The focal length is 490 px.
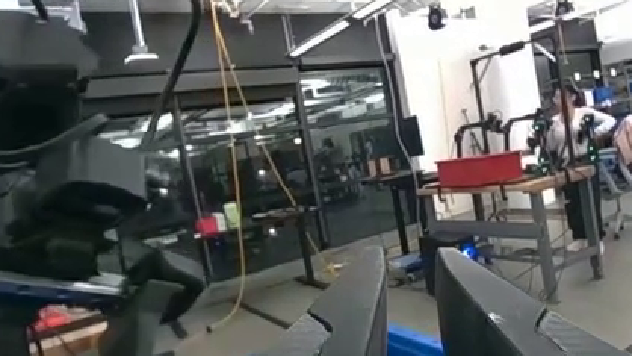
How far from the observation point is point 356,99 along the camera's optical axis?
5.578 metres

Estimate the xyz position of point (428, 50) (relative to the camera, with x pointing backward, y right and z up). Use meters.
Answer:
(-5.240, 1.224, 1.372)

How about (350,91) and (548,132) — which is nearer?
(548,132)

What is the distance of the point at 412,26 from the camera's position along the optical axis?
528.5 cm

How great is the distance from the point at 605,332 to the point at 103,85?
4592 millimetres

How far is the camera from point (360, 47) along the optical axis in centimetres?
561.4

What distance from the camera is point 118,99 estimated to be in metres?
4.922

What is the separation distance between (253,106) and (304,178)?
91.3 centimetres

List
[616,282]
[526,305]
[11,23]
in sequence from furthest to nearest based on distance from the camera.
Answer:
[616,282], [11,23], [526,305]

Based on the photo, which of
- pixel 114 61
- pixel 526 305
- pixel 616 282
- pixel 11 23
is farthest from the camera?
pixel 114 61

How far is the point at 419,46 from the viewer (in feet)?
17.266

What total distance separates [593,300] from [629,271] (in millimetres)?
572

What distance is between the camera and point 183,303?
1.124 feet

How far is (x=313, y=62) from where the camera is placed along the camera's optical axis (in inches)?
215.30

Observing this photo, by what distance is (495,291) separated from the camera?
80 mm

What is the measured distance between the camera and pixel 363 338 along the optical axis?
0.215 ft

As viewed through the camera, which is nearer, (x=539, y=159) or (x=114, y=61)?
(x=539, y=159)

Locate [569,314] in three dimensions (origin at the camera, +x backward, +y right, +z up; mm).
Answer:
(-2885, 1569, -843)

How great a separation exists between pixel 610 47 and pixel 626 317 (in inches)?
142.69

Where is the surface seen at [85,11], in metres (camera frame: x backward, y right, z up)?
(-4.877, -2.123, 1.551)

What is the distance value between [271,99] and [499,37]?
2.475 m

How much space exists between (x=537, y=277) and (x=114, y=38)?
4.322 m

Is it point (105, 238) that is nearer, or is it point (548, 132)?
point (105, 238)
